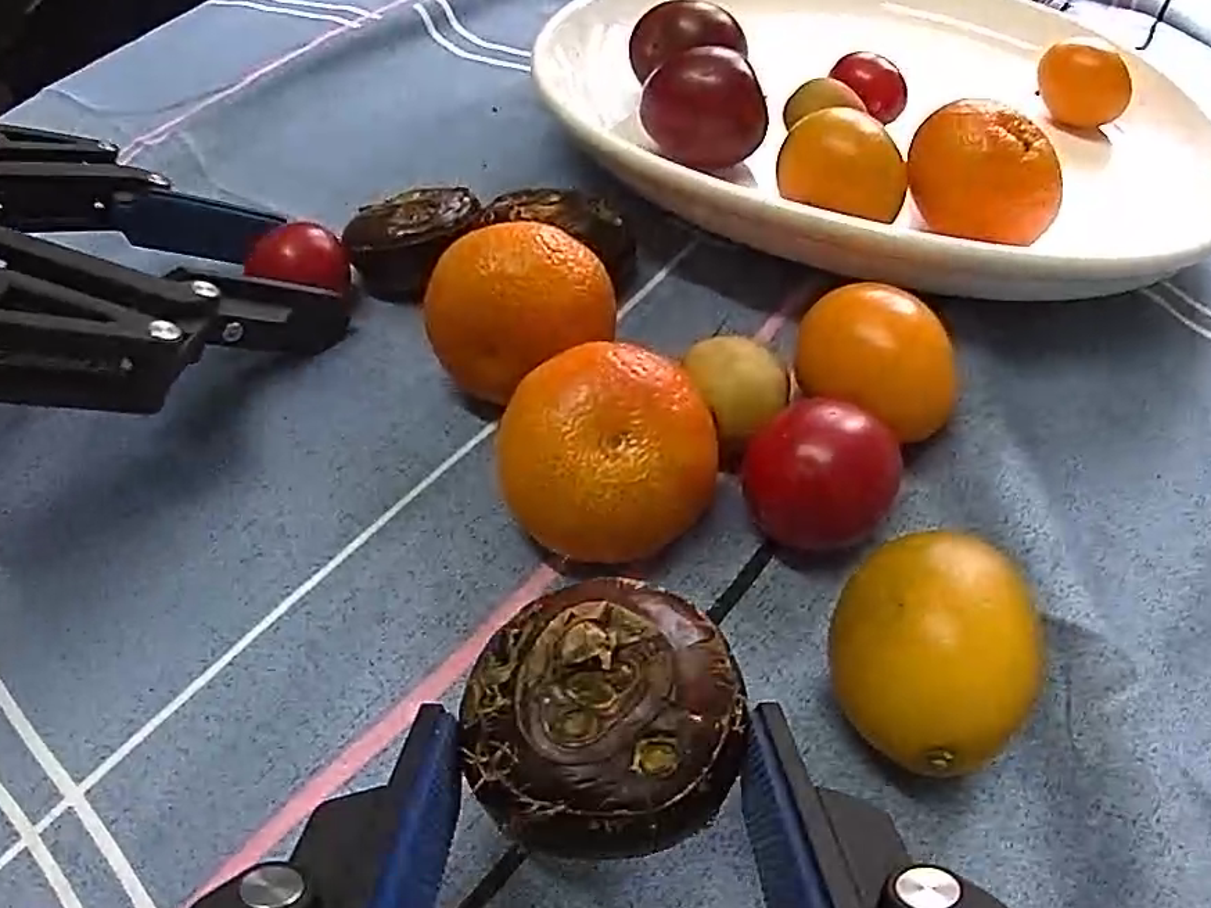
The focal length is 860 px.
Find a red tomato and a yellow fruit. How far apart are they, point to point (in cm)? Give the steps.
Red tomato: at (822, 470), depth ≈ 15.7 cm
Yellow fruit: at (934, 650), depth ≈ 12.3 cm
Offset in the image plane ≈ 3.1 cm
Depth offset = 15.7 − 12.3 = 3.4 cm
Distance = √(offset in the image plane² + depth offset²) = √(3.1² + 3.4²) = 4.6 cm
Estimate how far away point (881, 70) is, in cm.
25.0
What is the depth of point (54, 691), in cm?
15.6
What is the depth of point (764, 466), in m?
0.16
